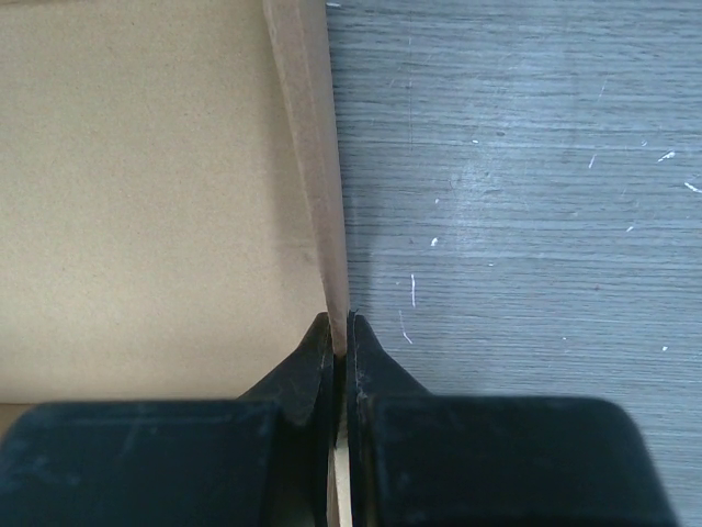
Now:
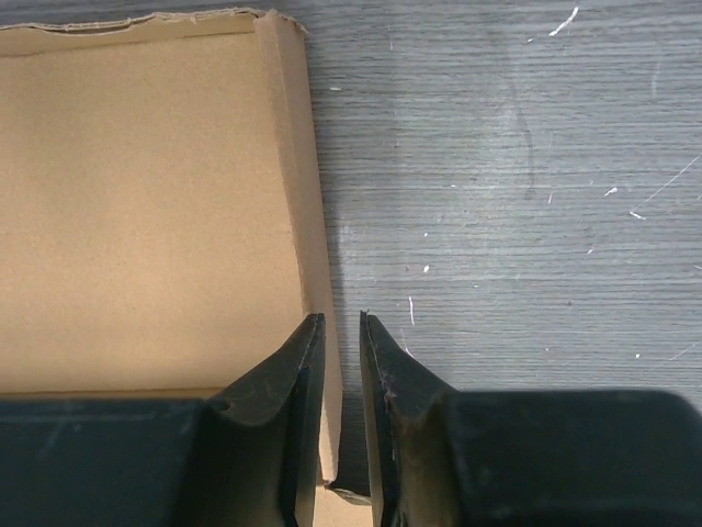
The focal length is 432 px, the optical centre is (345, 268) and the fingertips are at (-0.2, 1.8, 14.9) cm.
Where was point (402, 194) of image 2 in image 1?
[411, 150]
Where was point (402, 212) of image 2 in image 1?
[409, 172]
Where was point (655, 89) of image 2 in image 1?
out of view
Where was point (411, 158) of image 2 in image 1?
[426, 104]
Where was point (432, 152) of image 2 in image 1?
[453, 96]
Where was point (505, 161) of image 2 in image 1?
[542, 113]
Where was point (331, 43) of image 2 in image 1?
out of view
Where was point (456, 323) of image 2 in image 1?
[464, 306]
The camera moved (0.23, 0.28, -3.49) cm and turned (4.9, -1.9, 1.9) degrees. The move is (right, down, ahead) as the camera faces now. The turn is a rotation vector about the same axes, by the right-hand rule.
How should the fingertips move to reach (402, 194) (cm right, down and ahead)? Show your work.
Same point in image 1: (411, 150)
Lens distortion: small
Without the rotation = (411, 150) rotated by (-4.9, 1.9, -1.9) degrees = (421, 186)
Shift in x = 421 − 402 = 19 px
Pixels from centre = 421 − 345 = 76 px
Depth = (focal length × move right − pixels from centre × move ahead) ÷ shift = (432 × 0.23 − 76 × (-3.49)) ÷ 19 = (99.36 − (-265.24)) ÷ 19 = 364.6 ÷ 19 = 19.2 cm
Right of the camera = (x − centre x) × depth ÷ focal length = (402 − 345) × 19.2 ÷ 432 = 2.5 cm
Down from the camera = (y − centre y) × depth ÷ focal length = (194 − 268) × 19.2 ÷ 432 = -3.3 cm
From the fingertips = (right, down, depth) − fingertips = (2.5, -3.3, 19.2) − (-0.2, 1.8, 14.9) = (2.7, -5.1, 4.3) cm
If I closed now, would that point be between the fingertips? no
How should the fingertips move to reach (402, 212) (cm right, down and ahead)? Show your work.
Same point in image 1: (409, 172)
Lens distortion: small
Without the rotation = (409, 172) rotated by (-4.9, 1.9, -1.9) degrees = (420, 207)
Shift in x = 420 − 402 = 18 px
Pixels from centre = 420 − 345 = 75 px
Depth = (focal length × move right − pixels from centre × move ahead) ÷ shift = (432 × 0.23 − 75 × (-3.49)) ÷ 18 = (99.36 − (-261.75)) ÷ 18 = 361.11 ÷ 18 = 20.1 cm
Right of the camera = (x − centre x) × depth ÷ focal length = (402 − 345) × 20.1 ÷ 432 = 2.7 cm
Down from the camera = (y − centre y) × depth ÷ focal length = (212 − 268) × 20.1 ÷ 432 = -2.6 cm
From the fingertips = (right, down, depth) − fingertips = (2.7, -2.6, 20.1) − (-0.2, 1.8, 14.9) = (2.9, -4.4, 5.2) cm
If I closed now, would that point be between the fingertips? no
